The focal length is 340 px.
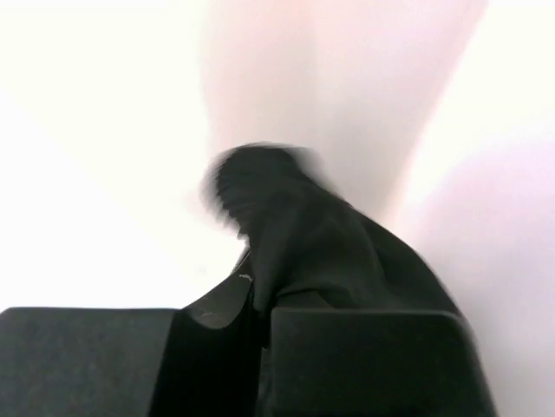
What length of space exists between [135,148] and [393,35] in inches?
10.43

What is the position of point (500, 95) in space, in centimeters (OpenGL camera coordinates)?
(19.3, 9.9, -30.2)

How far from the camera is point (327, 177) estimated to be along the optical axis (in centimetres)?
42.8

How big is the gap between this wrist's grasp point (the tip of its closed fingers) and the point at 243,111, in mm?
212

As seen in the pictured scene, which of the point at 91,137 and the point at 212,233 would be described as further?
the point at 212,233

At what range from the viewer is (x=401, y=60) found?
0.31 meters

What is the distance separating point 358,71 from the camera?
0.31 m

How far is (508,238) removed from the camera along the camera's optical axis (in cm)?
31.3

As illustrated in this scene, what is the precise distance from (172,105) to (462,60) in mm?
277

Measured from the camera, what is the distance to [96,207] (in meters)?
0.41

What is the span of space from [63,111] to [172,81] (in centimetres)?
10.2

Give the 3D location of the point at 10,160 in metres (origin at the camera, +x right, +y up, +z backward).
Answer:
(-0.271, 0.045, -0.332)

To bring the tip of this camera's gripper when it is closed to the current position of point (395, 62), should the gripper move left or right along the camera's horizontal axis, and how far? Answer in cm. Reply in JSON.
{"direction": "right", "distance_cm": 10.6}

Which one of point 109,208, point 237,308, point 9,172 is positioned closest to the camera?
point 237,308

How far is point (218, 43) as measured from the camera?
0.27 metres

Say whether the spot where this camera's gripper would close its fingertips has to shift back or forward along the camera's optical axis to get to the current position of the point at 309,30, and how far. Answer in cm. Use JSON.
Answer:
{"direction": "forward", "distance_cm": 12.5}

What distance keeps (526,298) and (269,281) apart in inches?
11.98

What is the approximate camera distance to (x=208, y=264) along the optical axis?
550mm

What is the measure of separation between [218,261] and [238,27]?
37.4 centimetres

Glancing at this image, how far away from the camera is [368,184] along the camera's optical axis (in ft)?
1.49

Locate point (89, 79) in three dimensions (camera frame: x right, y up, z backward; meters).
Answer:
(-0.161, 0.104, -0.277)

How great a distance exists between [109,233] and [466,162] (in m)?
0.45

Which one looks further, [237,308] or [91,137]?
[91,137]

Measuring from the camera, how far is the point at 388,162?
424 millimetres

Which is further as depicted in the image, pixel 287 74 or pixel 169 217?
pixel 169 217

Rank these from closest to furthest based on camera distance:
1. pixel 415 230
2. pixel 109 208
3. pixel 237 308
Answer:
pixel 237 308 < pixel 109 208 < pixel 415 230

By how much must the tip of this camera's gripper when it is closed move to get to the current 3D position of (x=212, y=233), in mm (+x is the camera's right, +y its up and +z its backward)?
(-97, -20, -337)
